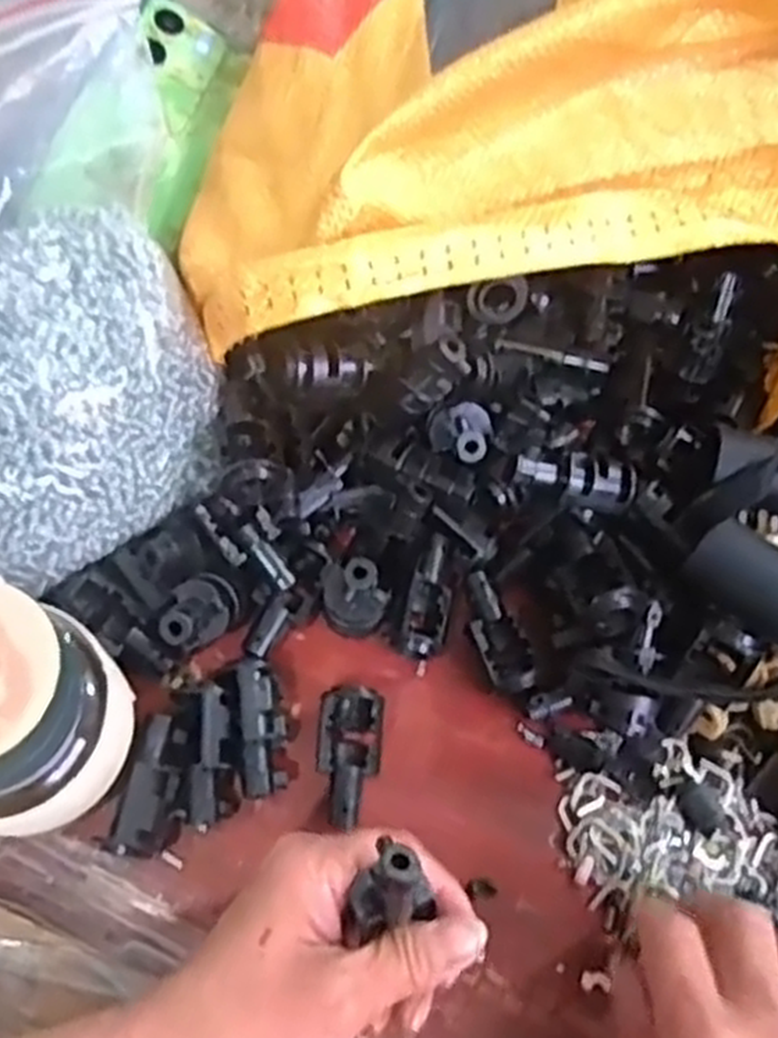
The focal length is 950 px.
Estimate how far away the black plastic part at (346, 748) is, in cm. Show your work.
Edge pixels: (353, 684), (344, 830)
Real span ≈ 5.9 cm
Apparent span = √((353 - 344)² + (830 - 684)²) = 146 px
Distance = focal length · real span / apparent span = 950 · 5.9 / 146 = 38.4 cm
